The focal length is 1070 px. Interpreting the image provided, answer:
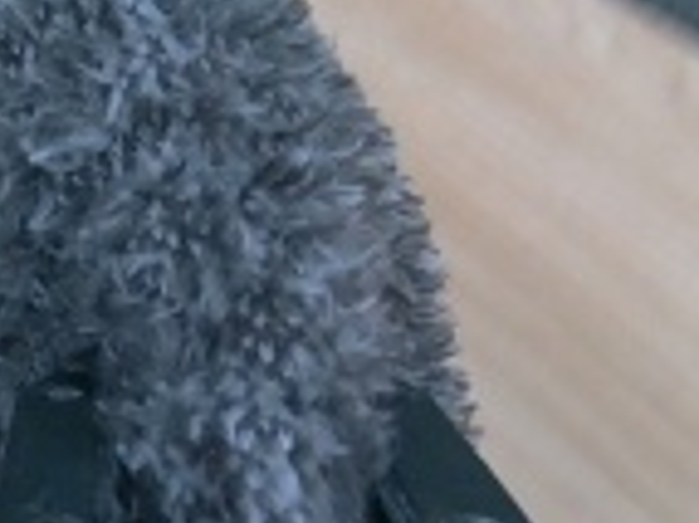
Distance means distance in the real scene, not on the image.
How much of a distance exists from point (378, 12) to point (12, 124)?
297 millimetres

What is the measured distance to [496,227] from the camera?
33.3 centimetres

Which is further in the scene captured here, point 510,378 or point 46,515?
point 510,378

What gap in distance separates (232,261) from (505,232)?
0.819ft

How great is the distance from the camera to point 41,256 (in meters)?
0.091

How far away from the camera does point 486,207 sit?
33.7 cm

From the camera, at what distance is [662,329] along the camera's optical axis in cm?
31.7

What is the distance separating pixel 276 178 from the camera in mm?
93

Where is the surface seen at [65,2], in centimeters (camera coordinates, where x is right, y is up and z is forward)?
(-2.6, 2.3, 9.6)

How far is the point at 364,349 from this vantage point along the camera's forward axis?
3.47 inches

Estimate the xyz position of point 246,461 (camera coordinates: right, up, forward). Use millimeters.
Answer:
(-8, -15, 80)

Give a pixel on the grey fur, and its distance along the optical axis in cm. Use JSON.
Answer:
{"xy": [173, 295], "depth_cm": 8.7}

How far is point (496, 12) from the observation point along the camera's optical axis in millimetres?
383

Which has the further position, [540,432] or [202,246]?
[540,432]

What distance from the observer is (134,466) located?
3.19 inches

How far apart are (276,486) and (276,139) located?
3.2 cm

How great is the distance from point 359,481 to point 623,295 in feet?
0.824

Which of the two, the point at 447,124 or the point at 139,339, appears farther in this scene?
the point at 447,124
